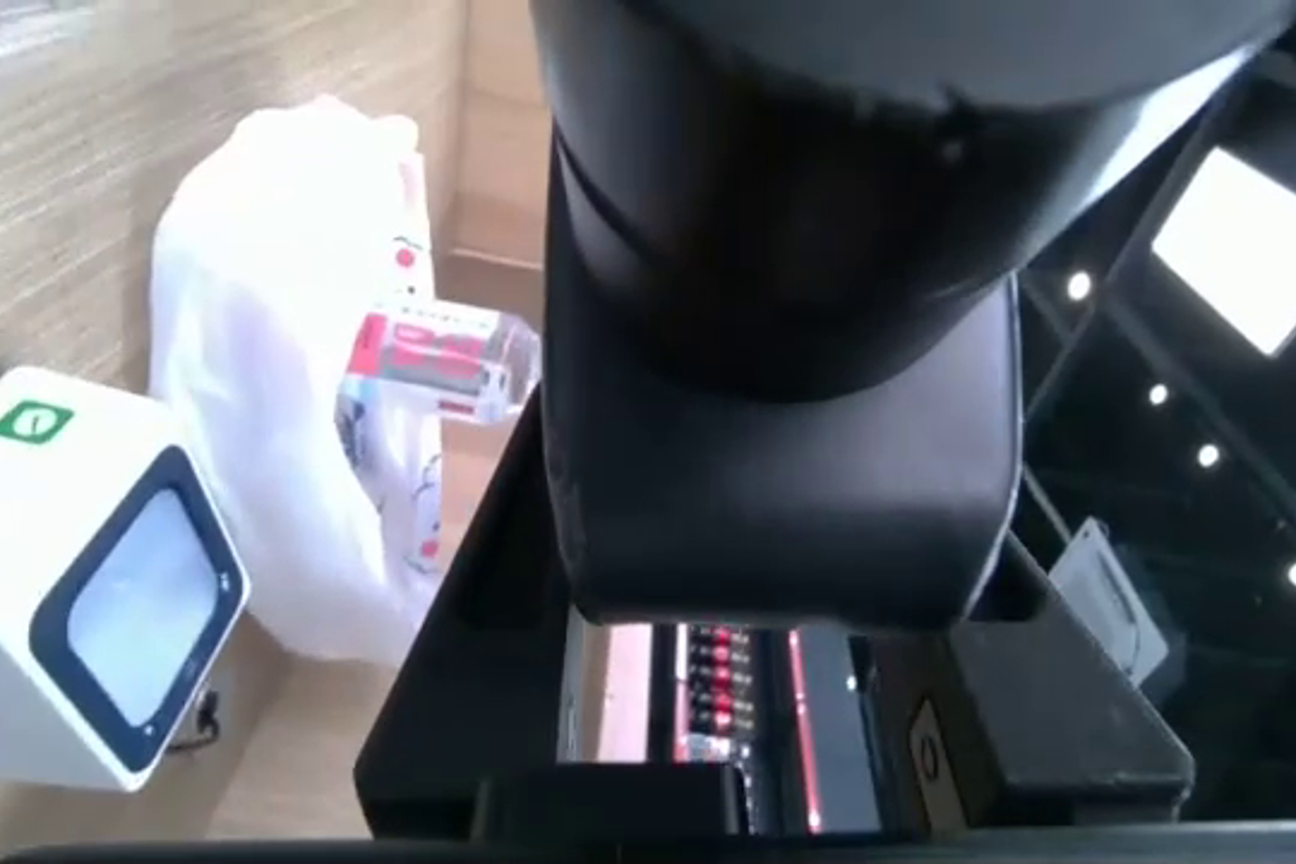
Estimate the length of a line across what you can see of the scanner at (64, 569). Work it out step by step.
True span ≈ 13.5 cm
Edge pixels: (64, 375), (64, 786)
Span in the image = 786 - 375 = 411 px
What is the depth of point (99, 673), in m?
0.242
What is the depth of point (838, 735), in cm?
70.3
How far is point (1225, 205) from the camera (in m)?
2.949
